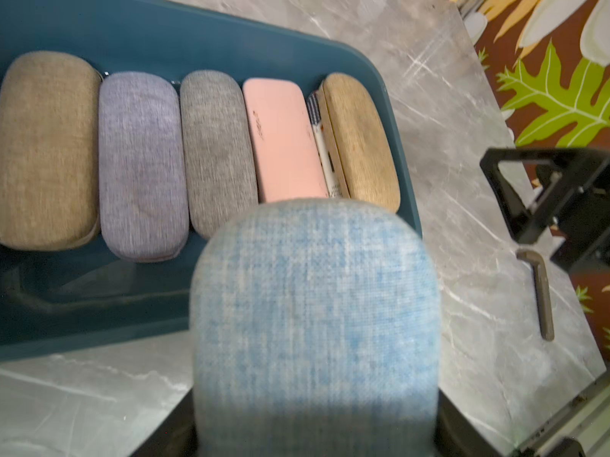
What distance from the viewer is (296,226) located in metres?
0.060

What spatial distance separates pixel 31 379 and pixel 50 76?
215 millimetres

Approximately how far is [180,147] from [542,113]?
0.641m

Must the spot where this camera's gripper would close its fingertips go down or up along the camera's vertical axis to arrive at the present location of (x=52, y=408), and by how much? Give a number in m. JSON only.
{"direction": "down", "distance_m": 0.070}

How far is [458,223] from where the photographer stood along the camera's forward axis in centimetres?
37.1

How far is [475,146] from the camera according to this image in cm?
43.2

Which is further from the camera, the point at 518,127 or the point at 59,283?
the point at 518,127

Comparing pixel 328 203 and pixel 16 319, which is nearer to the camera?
pixel 328 203

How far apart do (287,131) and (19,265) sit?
0.785 ft

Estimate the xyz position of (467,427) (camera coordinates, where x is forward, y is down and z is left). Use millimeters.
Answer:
(62, 46, -40)

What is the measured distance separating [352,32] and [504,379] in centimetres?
51.6

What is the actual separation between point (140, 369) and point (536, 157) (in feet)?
1.081

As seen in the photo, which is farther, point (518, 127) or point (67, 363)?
point (518, 127)

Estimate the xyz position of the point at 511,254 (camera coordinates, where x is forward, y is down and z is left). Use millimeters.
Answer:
(394, 38, -326)

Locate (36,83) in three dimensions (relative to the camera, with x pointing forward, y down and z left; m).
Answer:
(0.204, -0.106, 0.208)

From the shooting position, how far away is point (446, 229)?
14.19 inches

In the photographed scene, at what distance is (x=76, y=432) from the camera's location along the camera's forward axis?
0.190 metres

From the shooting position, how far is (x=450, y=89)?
44.9cm

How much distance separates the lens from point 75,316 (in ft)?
0.652

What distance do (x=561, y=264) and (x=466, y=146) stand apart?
327 mm

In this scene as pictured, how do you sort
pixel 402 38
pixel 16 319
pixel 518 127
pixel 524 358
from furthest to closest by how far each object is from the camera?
1. pixel 518 127
2. pixel 402 38
3. pixel 524 358
4. pixel 16 319

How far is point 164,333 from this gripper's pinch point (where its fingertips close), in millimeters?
111

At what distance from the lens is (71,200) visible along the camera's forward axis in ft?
0.621

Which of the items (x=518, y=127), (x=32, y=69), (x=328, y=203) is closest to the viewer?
(x=328, y=203)

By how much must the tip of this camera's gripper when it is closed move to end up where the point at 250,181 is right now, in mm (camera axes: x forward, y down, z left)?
(144, -91, 54)

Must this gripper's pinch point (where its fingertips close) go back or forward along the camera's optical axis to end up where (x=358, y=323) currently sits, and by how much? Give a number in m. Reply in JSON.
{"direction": "back", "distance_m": 0.036}

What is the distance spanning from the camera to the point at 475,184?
407 millimetres
